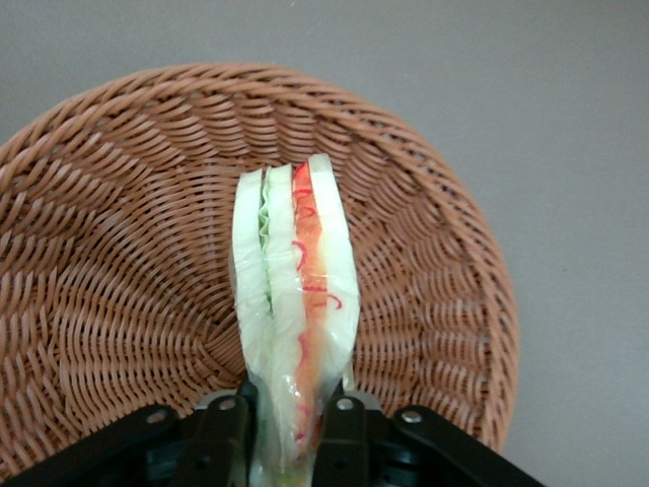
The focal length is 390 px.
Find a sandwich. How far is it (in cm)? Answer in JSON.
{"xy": [294, 304], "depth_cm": 14.3}
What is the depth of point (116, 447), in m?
0.10
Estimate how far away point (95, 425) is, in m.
0.23
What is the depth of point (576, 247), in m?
0.26
